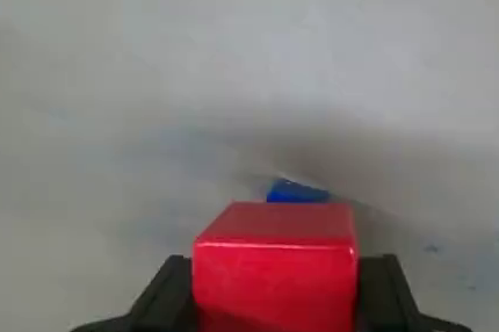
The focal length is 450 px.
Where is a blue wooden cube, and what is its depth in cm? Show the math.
Position in the image: (295, 192)
Endpoints: (268, 190), (325, 190)
Span in the image = 325 - 268 = 57 px
Real span ≈ 3.3 cm
Depth = focal length * real span / span in the image = 450 * 3.3 / 57 = 26.1 cm
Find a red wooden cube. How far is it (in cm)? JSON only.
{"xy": [275, 296], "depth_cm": 12.3}
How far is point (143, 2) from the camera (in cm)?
25.3
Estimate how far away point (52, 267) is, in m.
0.27
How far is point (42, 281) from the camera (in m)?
0.27
